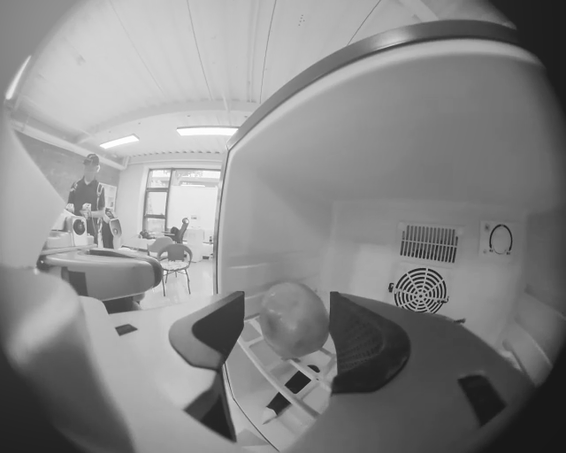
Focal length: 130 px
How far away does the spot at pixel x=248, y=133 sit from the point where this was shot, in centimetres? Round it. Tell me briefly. About 9 centimeters from the camera.
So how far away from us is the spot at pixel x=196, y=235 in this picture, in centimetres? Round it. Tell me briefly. It's roughly 283 centimeters from the lens.
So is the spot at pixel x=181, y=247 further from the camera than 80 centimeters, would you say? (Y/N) Y
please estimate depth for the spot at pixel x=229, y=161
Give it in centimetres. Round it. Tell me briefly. Roughly 12 centimeters.
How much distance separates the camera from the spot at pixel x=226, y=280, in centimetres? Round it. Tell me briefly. Somewhere near 13 centimeters.
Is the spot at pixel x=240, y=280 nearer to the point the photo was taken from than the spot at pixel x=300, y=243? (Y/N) Y
